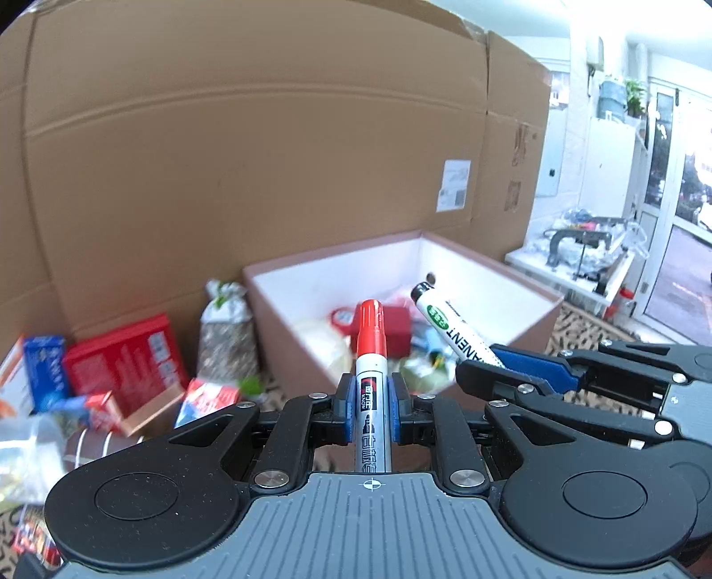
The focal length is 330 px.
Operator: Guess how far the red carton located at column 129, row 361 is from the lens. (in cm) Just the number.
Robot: 28.3
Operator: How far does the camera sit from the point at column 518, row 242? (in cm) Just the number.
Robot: 83.6
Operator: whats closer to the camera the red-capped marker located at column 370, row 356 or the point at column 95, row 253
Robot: red-capped marker located at column 370, row 356
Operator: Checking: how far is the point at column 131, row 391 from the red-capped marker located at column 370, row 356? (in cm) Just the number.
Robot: 30.3
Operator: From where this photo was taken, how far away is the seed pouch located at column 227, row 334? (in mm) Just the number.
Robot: 338
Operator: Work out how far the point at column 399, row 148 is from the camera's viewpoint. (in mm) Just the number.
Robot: 436
